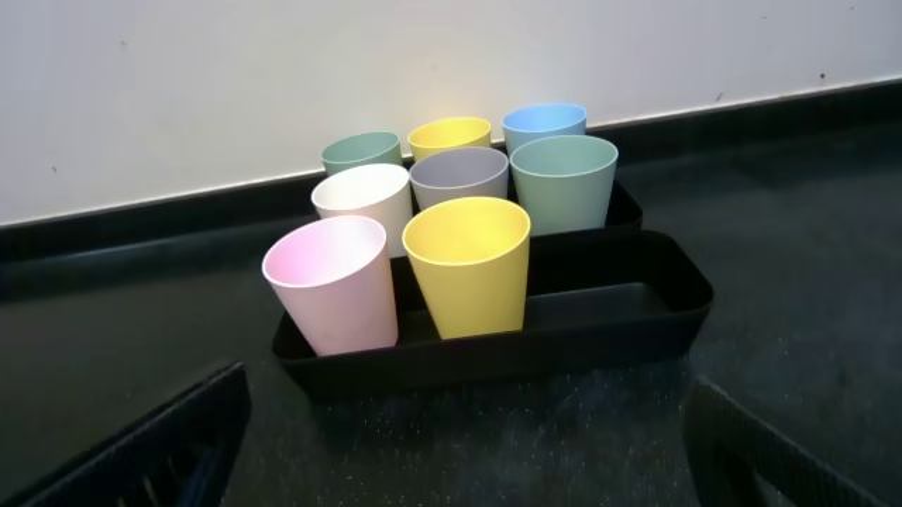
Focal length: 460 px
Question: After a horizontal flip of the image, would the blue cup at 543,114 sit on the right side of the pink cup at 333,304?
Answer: no

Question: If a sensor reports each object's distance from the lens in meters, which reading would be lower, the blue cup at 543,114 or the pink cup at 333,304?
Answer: the pink cup

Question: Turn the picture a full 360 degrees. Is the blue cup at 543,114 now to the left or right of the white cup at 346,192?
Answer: right

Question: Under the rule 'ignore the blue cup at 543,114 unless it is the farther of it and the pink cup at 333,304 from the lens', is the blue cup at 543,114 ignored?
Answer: no

